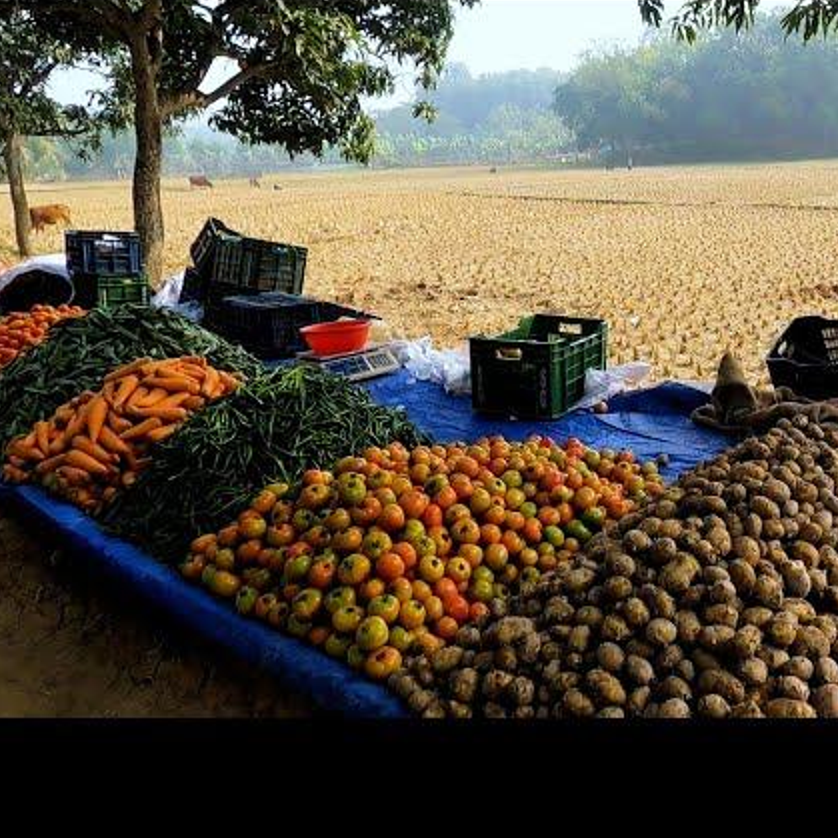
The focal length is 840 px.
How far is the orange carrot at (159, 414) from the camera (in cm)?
441.4
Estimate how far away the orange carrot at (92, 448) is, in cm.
421.9
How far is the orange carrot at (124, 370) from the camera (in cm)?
477.3
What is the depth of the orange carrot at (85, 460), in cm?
416.8
